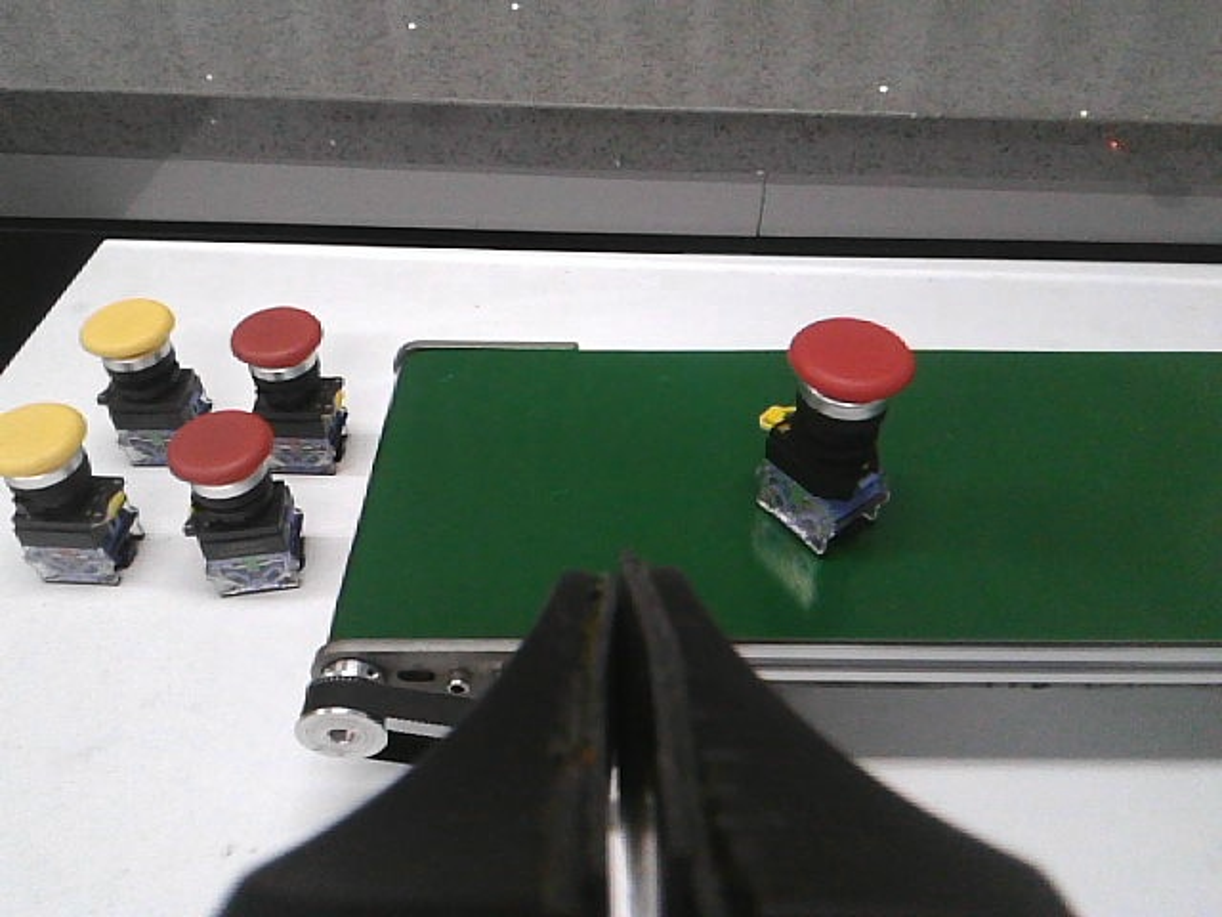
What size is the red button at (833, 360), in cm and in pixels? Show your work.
Actual size ≈ 3.8 cm
Edges: (789, 360), (913, 360)
Size in pixels = 913 - 789 = 124 px
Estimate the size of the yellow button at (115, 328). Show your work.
Actual size ≈ 3.6 cm
Edges: (81, 328), (170, 328)
Size in pixels = 170 - 81 = 89 px
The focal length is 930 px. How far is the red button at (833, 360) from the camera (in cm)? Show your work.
Depth = focal length × actual size / size in pixels = 930 × 3.8 / 124 = 28.5 cm
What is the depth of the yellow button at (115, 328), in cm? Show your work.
Depth = focal length × actual size / size in pixels = 930 × 3.6 / 89 = 37.6 cm
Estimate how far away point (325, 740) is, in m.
0.286
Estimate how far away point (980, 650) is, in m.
0.301
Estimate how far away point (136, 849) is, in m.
0.315
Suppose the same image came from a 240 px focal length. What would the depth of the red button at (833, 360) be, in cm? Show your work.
Depth = focal length × actual size / size in pixels = 240 × 3.8 / 124 = 7.4 cm
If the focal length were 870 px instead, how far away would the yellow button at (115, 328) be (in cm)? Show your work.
Depth = focal length × actual size / size in pixels = 870 × 3.6 / 89 = 35.2 cm
